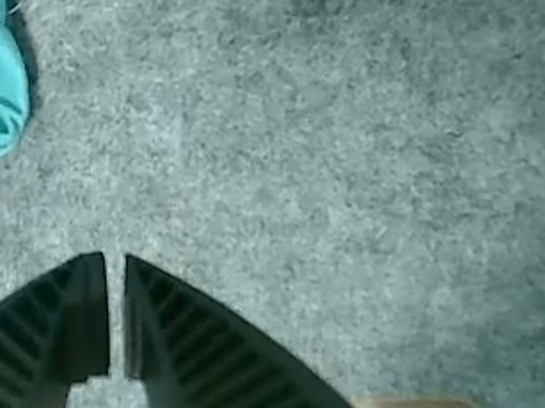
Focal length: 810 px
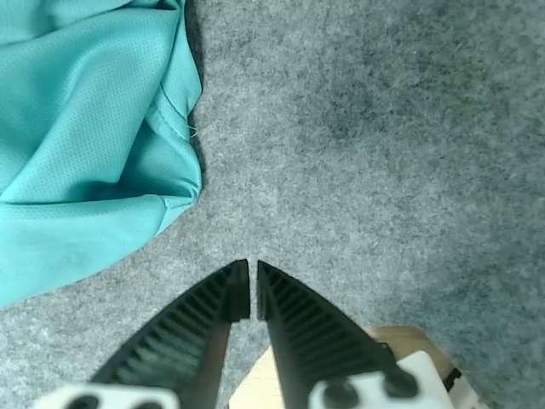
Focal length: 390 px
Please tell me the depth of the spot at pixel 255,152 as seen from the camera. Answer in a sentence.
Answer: Relative to the camera, the spot at pixel 255,152 sits at a depth of 20.6 centimeters.
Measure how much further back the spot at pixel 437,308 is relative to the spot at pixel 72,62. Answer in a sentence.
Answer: The front-to-back separation from the spot at pixel 72,62 back to the spot at pixel 437,308 is 4.6 centimeters.
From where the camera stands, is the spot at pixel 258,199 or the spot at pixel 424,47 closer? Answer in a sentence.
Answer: Between the spot at pixel 424,47 and the spot at pixel 258,199, the nearer to the camera turns out to be the spot at pixel 424,47.
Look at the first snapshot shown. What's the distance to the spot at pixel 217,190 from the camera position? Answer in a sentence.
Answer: Measured from the camera, the spot at pixel 217,190 is 22.6 centimeters away.
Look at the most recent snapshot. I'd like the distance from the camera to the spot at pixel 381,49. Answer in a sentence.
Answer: Seen from the camera, the spot at pixel 381,49 lies at a depth of 18.7 centimeters.
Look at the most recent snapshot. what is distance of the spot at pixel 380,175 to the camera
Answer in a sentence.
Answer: From where the picture was taken, the spot at pixel 380,175 is about 20.9 centimeters away.
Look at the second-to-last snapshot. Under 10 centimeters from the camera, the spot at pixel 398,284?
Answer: No
